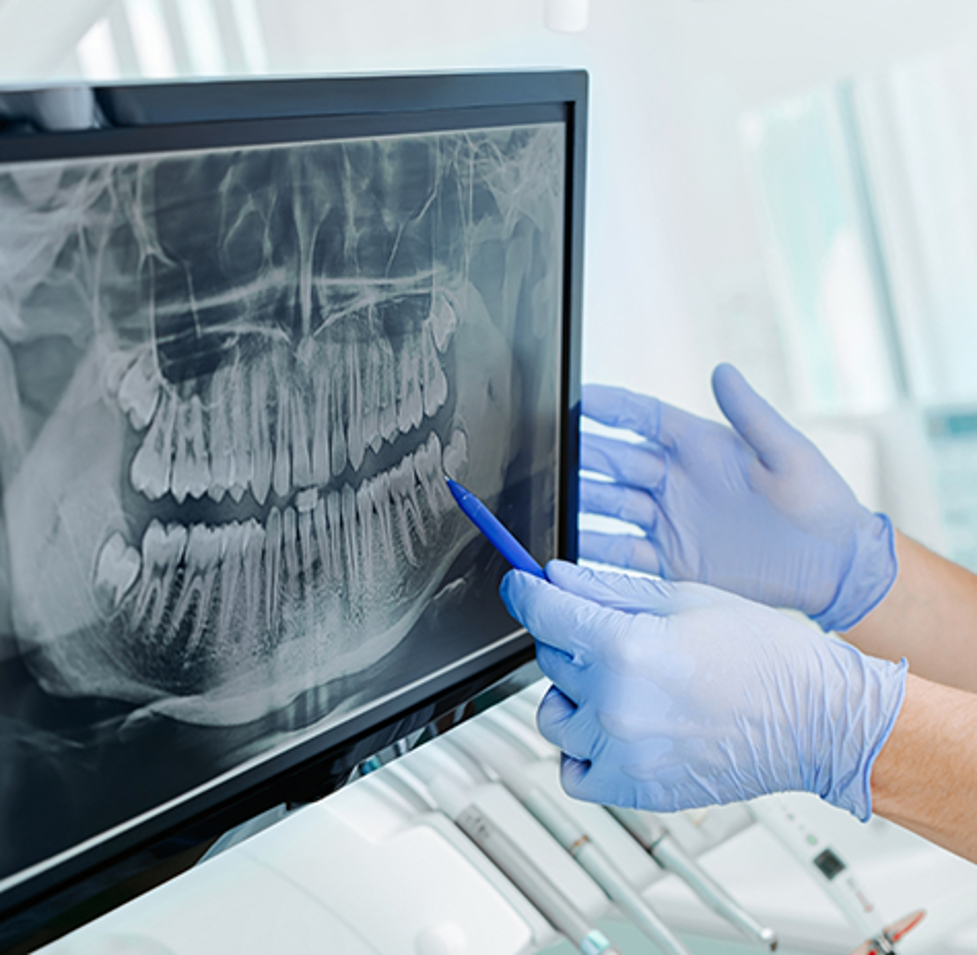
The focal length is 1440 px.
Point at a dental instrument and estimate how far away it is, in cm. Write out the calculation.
Pixel: (819, 861)
Edge pixels: (763, 799), (879, 931)
Span in the image = √((879 - 763)² + (931 - 799)²) = 176 px
True span ≈ 9.3 cm
Depth = focal length × true span / span in the image = 1440 × 9.3 / 176 = 76.1 cm
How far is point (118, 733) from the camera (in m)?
0.528
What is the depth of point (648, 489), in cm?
79.5
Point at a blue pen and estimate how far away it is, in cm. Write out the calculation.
Pixel: (493, 531)
Edge pixels: (446, 475), (543, 578)
Span in the image = √((543 - 446)² + (578 - 475)²) = 141 px
True span ≈ 6.0 cm
Depth = focal length × true span / span in the image = 1440 × 6.0 / 141 = 61.3 cm
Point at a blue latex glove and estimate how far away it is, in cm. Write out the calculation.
Pixel: (699, 694)
Edge pixels: (510, 611), (881, 743)
Span in the image = √((881 - 510)² + (743 - 611)²) = 394 px
True span ≈ 17.1 cm
Depth = focal length × true span / span in the image = 1440 × 17.1 / 394 = 62.5 cm
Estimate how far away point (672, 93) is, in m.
0.832
